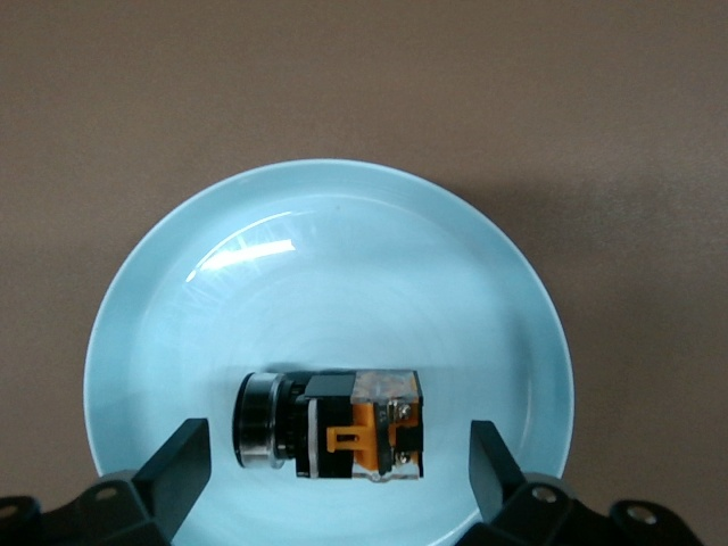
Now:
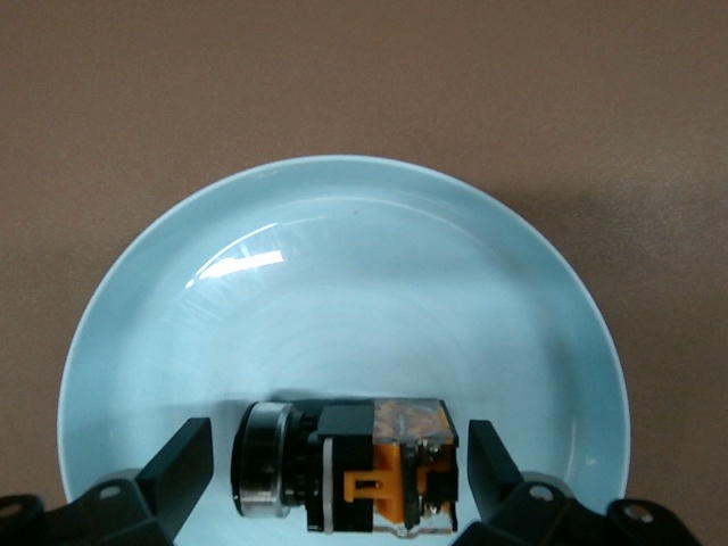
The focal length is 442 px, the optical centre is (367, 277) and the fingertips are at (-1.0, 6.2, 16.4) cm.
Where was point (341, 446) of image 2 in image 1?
[324, 406]
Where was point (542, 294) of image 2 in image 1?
[500, 278]
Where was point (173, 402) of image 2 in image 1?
[182, 376]
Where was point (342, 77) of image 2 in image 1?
[325, 89]
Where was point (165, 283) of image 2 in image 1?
[172, 272]
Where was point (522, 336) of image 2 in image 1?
[484, 314]
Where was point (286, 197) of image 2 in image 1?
[277, 195]
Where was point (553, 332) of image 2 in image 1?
[510, 311]
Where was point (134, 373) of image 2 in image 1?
[148, 352]
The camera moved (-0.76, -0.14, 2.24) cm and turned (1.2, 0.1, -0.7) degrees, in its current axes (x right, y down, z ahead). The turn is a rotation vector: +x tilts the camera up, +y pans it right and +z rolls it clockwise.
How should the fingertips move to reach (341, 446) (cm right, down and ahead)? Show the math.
In image 1: (324, 406)
Lens distortion: small
Without the rotation = (324, 406) rotated by (-1.2, -0.1, 0.7) degrees = (321, 416)
Shift in y = 416 - 446 = -30 px
Pixels from centre = 416 - 277 = 139 px
Depth = (focal length * move down - pixels from centre * move ahead) / shift = (442 * (-0.14) - 139 * 2.24) / (-30) = (-61.88 - 311.36) / (-30) = -373.24 / (-30) = 12.4 cm
Right of the camera = (x - centre x) * depth / focal length = (341 - 367) * 12.4 / 442 = -0.7 cm
Down from the camera = (y - centre y) * depth / focal length = (446 - 277) * 12.4 / 442 = 4.7 cm
From the fingertips = (right, down, depth) - fingertips = (-0.7, 4.7, 12.4) - (-1.0, 6.2, 16.4) = (0.3, -1.5, -4.0) cm
Would the fingertips close on that exact spot? maybe
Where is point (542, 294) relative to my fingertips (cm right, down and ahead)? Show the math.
In image 1: (500, 278)
Lens distortion: small
Without the rotation = (500, 278) rotated by (-1.2, -0.1, 0.7) degrees = (499, 289)
Shift in x = 499 - 542 = -43 px
Pixels from centre = 499 - 367 = 132 px
Depth = (focal length * move right - pixels from centre * move ahead) / shift = (442 * (-0.76) - 132 * 2.24) / (-43) = (-335.92 - 295.68) / (-43) = -631.6 / (-43) = 14.7 cm
Right of the camera = (x - centre x) * depth / focal length = (542 - 367) * 14.7 / 442 = 5.8 cm
Down from the camera = (y - centre y) * depth / focal length = (294 - 277) * 14.7 / 442 = 0.6 cm
From the fingertips = (right, down, depth) - fingertips = (5.8, 0.6, 14.7) - (-1.0, 6.2, 16.4) = (6.8, -5.6, -1.7) cm
Would the fingertips close on that exact spot? no
